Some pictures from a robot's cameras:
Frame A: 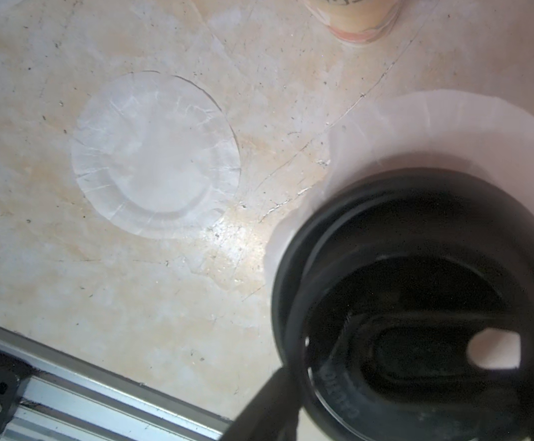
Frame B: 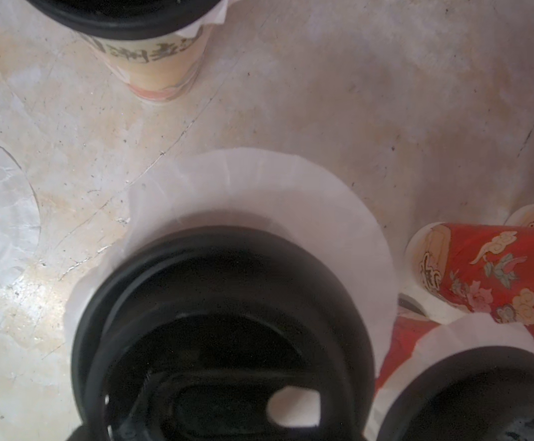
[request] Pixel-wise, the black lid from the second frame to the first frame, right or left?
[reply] right
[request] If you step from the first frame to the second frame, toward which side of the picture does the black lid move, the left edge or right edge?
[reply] left edge
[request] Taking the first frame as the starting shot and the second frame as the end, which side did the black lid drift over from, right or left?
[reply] right
